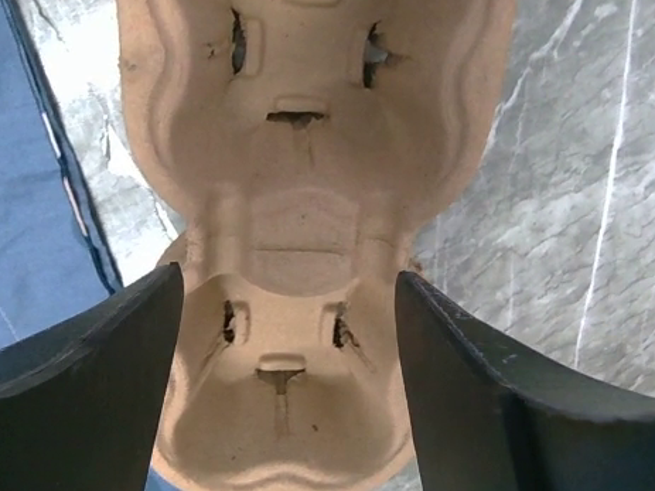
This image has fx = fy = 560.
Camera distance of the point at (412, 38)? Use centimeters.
approximately 16.7 cm
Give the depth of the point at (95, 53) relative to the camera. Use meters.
approximately 0.201 m
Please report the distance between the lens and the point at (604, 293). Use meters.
approximately 0.279 m
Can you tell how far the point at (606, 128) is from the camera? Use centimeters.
approximately 24.1 cm
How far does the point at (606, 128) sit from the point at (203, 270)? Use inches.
approximately 7.2 in
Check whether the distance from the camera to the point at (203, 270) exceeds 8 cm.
yes
